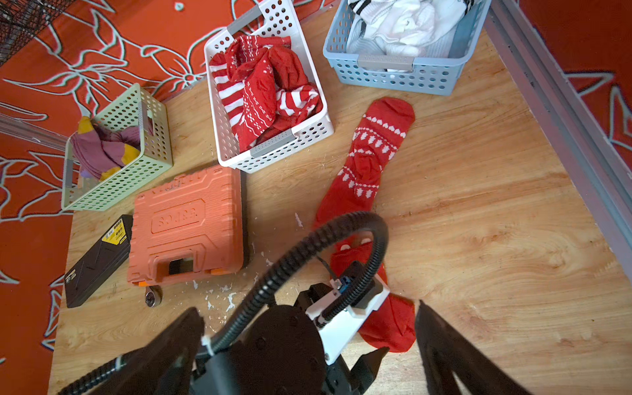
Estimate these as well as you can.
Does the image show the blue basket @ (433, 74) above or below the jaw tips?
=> above
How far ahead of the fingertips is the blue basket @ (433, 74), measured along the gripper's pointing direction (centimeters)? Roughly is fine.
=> 30
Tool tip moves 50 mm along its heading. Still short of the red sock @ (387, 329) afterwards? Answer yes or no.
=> yes
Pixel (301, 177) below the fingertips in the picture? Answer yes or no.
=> no
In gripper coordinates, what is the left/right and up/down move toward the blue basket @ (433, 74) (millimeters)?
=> 178 to the right; 87 up
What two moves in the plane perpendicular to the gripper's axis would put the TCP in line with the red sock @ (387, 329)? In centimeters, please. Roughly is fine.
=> 11 to the right; 21 down
